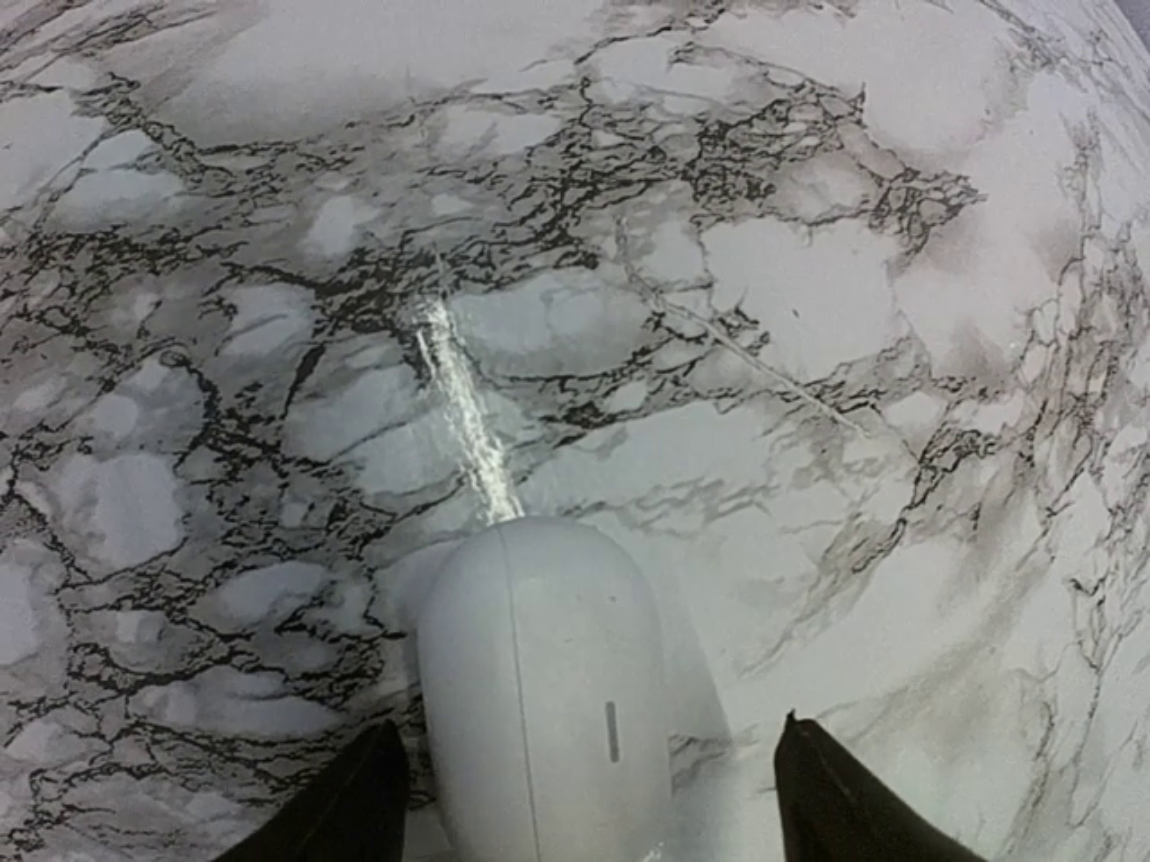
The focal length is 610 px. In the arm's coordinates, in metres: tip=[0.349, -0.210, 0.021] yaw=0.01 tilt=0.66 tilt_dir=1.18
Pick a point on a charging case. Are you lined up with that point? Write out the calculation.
Charging case: at (536, 629)
Where the gripper would land if lowered vertically: (591, 758)
Error right in the image ≈ -0.011 m
Error up in the image ≈ 0.024 m
Image right, in the arm's axes = (cos(yaw), sin(yaw)) = (cos(0.01), sin(0.01)) = (1.000, 0.010)
Image up, in the arm's axes = (-sin(yaw), cos(yaw)) = (-0.010, 1.000)
Move = error right * image right + error up * image up = -0.011 * (1.000, 0.010) + 0.024 * (-0.010, 1.000) = (-0.011, 0.024) m
Goal = tip + move = (0.349, -0.210) + (-0.011, 0.024) = (0.338, -0.186) m
Length of the move = sqrt((-0.011)^2 + 0.024^2) = 0.026 m
Lined up (within 0.02 m)? 0.026 >= 0.02, so no
